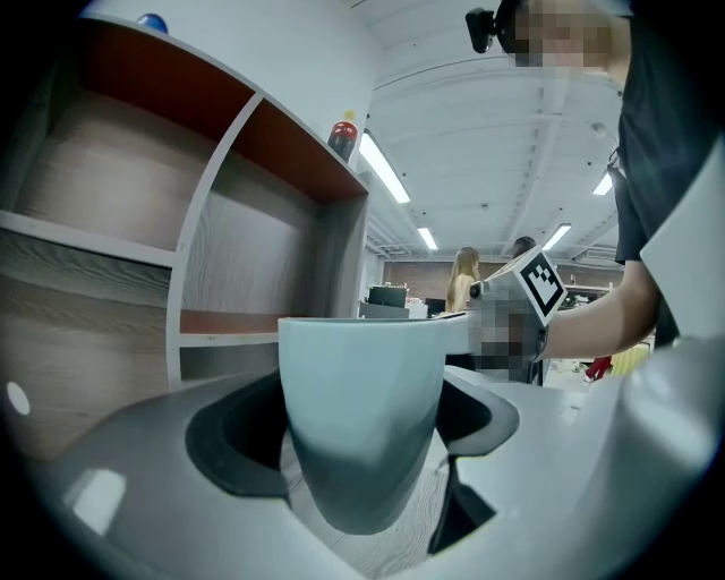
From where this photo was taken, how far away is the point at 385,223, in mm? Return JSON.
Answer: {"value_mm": 3816}
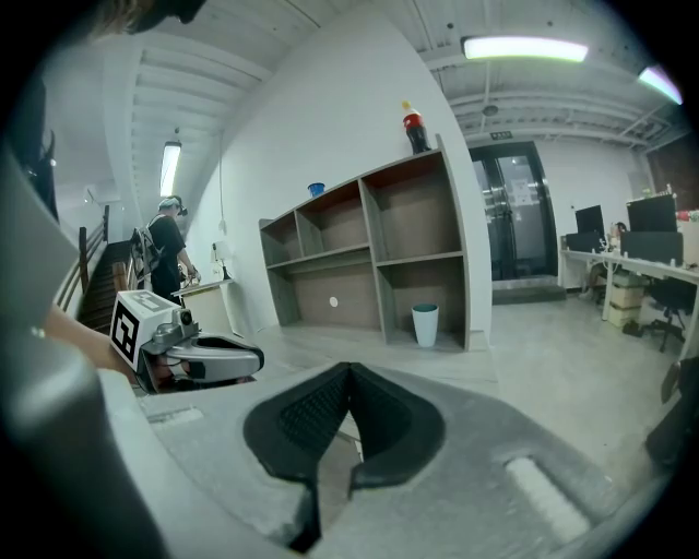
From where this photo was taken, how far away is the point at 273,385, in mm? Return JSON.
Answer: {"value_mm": 64}
